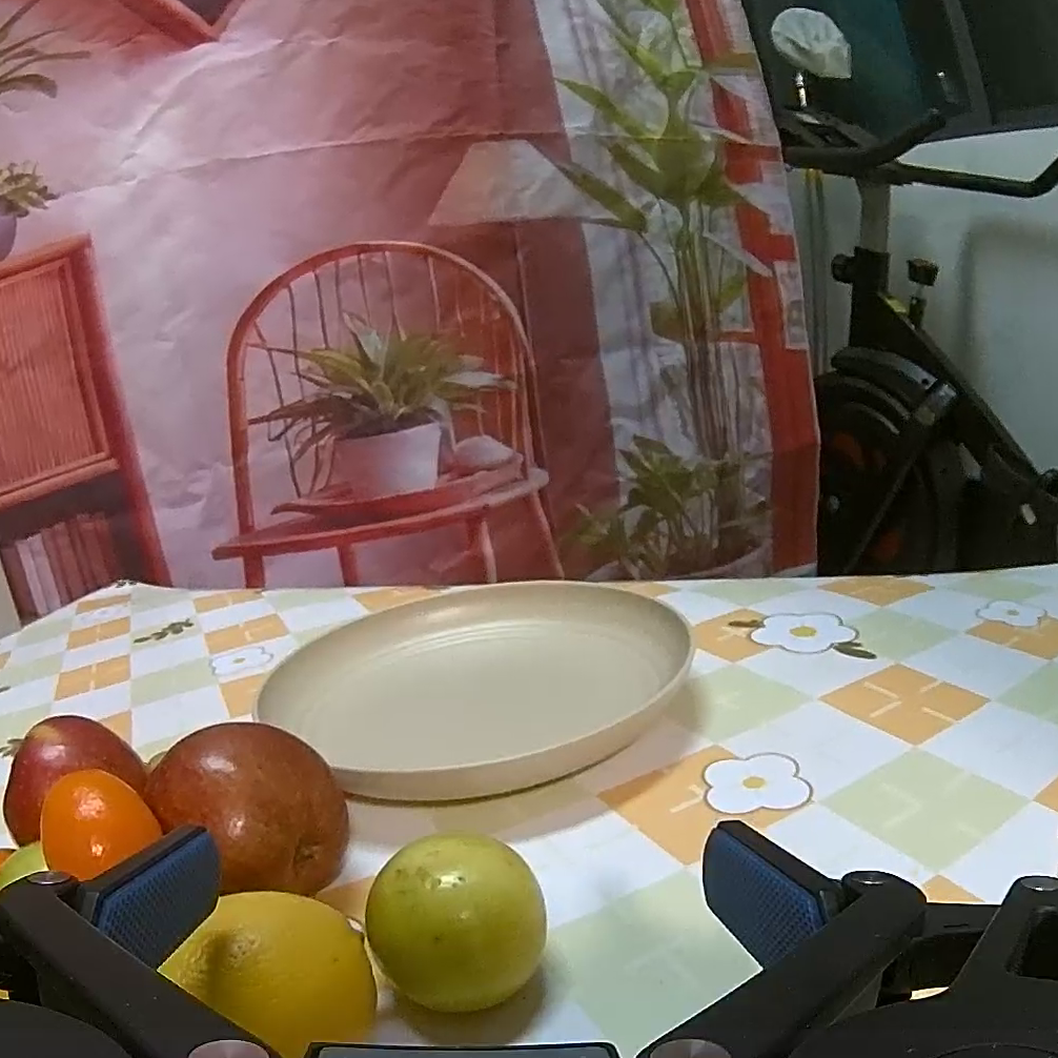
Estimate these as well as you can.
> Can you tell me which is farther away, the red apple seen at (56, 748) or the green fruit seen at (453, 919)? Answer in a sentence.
Of the red apple seen at (56, 748) and the green fruit seen at (453, 919), the one sitting further away is the red apple.
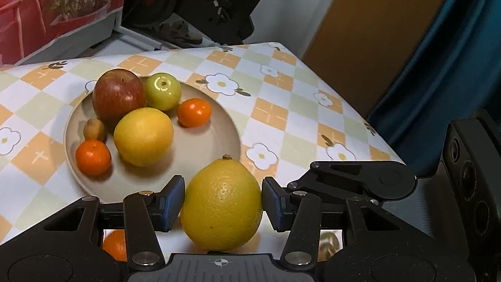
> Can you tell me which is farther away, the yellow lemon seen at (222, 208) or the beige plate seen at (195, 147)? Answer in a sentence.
Of the yellow lemon seen at (222, 208) and the beige plate seen at (195, 147), the one sitting further away is the beige plate.
